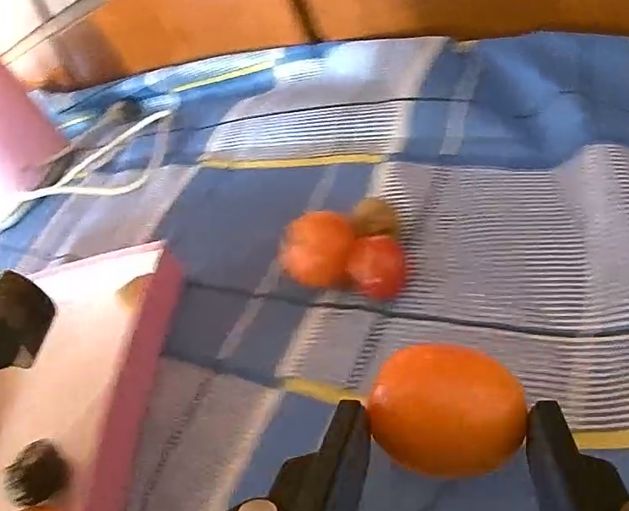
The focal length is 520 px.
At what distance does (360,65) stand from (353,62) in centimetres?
1.3

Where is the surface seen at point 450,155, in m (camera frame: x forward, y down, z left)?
(0.295, -0.059, -0.079)

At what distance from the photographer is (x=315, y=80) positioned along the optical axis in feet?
1.401

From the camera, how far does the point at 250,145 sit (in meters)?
0.395

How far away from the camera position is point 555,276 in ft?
0.699

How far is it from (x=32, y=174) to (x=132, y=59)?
17.6 centimetres

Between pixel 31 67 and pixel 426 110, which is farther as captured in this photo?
pixel 31 67

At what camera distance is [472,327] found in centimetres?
21.6

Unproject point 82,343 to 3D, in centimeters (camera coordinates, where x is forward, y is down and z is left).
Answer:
(31.7, 5.5, 15.7)

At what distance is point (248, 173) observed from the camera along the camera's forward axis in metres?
0.376

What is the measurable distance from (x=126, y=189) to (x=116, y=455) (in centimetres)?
26.5

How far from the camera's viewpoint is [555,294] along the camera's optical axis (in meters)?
0.207

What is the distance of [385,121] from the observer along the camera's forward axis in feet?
1.078

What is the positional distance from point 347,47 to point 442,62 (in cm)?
11.0

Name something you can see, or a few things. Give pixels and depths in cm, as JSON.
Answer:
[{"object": "brown fruit", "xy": [377, 217], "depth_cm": 25.8}]

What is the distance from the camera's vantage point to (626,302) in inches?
7.08

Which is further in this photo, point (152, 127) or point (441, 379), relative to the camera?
point (152, 127)

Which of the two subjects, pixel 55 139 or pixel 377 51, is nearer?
pixel 377 51
